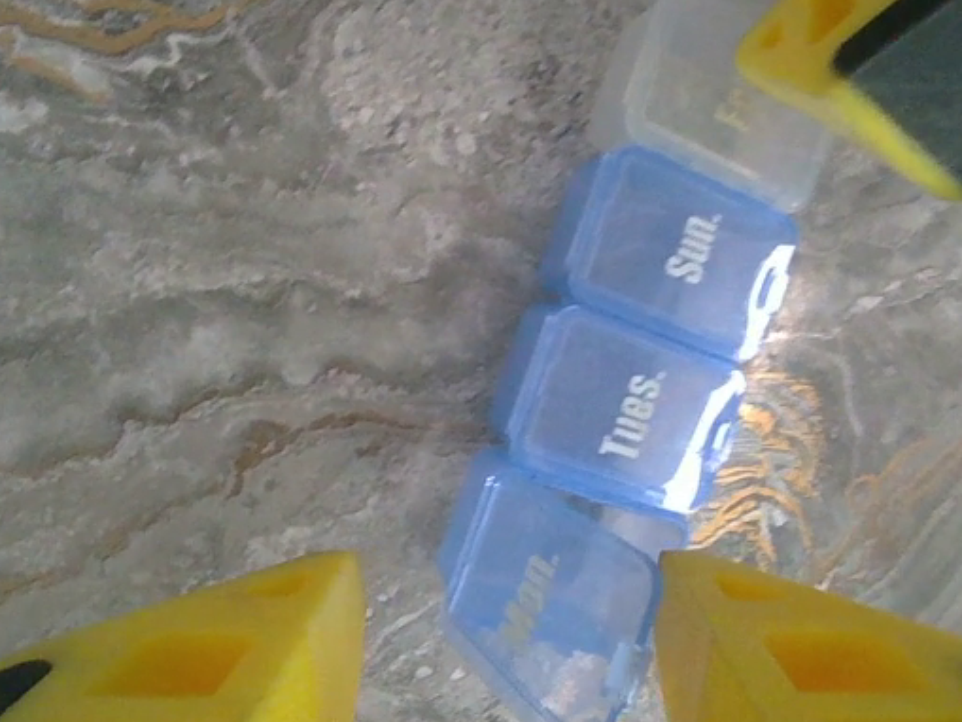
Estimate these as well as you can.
gripper axis vs the pill organizer at (641,371): inside 1 centimeter? Write 1 for yes and 0 for no.
0

How far forward, along the gripper's axis, is the pill organizer at (641,371) from the tips of the jaws? Report lengths in centimetres.
about 4.1 centimeters

